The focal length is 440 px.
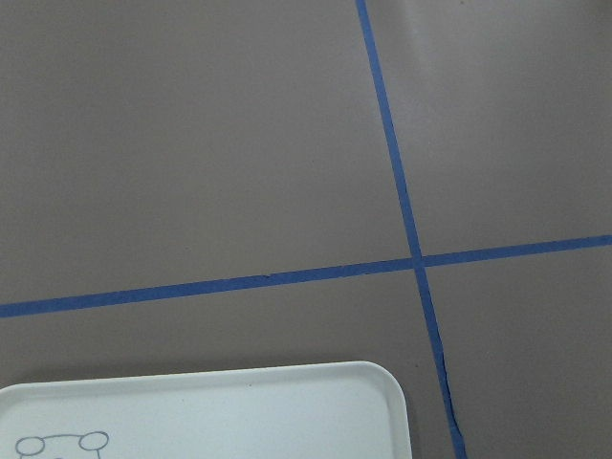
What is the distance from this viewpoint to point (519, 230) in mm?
418

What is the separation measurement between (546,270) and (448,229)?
0.099 metres

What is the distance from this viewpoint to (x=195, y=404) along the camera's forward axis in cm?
32.8

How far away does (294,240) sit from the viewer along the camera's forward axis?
37.9 centimetres

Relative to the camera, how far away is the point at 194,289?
0.353 meters

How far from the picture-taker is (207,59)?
0.416m

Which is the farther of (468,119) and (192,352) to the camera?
(468,119)

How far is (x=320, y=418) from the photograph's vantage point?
0.340 metres

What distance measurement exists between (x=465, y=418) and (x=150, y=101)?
378 millimetres

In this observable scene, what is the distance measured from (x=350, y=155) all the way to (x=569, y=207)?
22.3 centimetres

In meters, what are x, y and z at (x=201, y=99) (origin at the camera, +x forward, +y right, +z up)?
(0.402, -0.095, 0.120)

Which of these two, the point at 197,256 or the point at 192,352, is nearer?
the point at 192,352

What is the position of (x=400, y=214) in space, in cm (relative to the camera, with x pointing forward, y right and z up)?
(40.2, 8.5, 1.6)

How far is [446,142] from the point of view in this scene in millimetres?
433

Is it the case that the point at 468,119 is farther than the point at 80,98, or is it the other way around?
the point at 468,119

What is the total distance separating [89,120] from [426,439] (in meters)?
0.382

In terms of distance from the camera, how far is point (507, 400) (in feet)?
1.210

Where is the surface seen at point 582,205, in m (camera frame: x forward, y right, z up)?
(0.438, 0.273, 0.027)

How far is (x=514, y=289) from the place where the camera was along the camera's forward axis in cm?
39.9

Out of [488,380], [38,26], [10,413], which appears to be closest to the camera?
[10,413]

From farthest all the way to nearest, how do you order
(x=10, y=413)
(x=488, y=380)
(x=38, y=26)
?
(x=38, y=26) > (x=488, y=380) > (x=10, y=413)

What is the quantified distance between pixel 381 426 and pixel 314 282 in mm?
123

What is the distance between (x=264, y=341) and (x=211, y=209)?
4.63 inches
